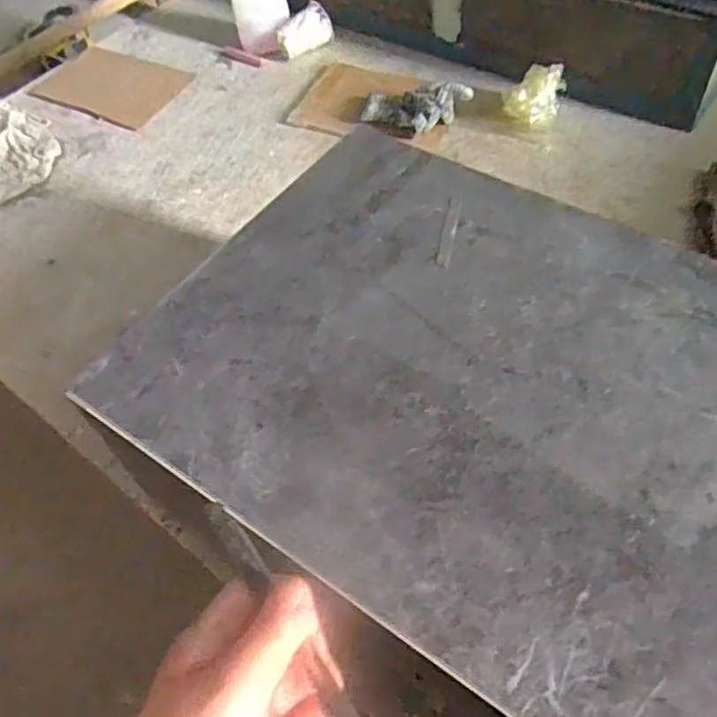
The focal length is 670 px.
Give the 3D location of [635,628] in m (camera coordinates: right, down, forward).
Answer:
(0.146, 0.142, 0.350)

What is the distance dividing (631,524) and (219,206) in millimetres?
701

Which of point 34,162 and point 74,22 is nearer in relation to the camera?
point 34,162

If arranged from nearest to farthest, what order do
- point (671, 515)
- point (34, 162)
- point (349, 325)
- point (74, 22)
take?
point (671, 515), point (349, 325), point (34, 162), point (74, 22)

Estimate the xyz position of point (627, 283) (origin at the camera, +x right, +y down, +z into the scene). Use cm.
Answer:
(19.4, -5.4, 48.0)

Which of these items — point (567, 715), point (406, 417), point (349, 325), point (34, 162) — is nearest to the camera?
point (567, 715)

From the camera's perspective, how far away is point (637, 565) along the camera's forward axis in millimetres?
368

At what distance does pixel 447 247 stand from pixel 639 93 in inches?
20.56

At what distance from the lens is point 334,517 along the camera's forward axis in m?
0.396

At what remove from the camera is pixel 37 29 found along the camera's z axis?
2296 mm

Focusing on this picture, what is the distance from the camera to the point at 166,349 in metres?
0.484

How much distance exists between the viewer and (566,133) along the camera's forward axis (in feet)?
3.001

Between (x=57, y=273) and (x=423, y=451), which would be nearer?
(x=423, y=451)

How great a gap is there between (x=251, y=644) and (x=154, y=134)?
35.27 inches

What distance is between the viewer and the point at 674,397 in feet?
1.400

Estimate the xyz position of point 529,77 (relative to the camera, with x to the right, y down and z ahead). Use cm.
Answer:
(23.0, -37.8, 89.6)

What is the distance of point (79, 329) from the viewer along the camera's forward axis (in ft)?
2.647

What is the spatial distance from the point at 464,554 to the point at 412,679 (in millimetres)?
210

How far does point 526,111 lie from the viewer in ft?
2.978

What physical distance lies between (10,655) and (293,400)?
1236 mm

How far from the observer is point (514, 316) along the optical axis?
0.473 m

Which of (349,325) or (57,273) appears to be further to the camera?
(57,273)

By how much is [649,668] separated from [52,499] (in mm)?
1399
